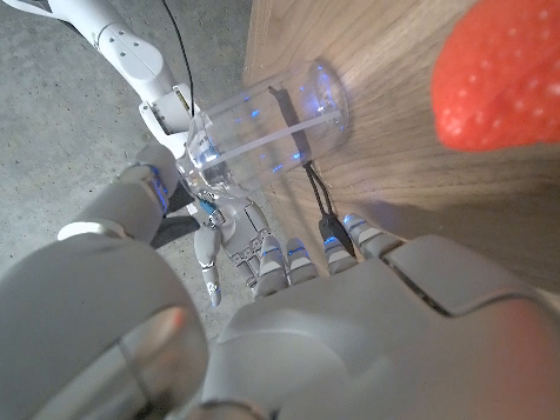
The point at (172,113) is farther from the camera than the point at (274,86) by 23.8 centimetres.
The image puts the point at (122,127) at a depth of 88.0 centimetres.
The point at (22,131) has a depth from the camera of 83.1 centimetres.
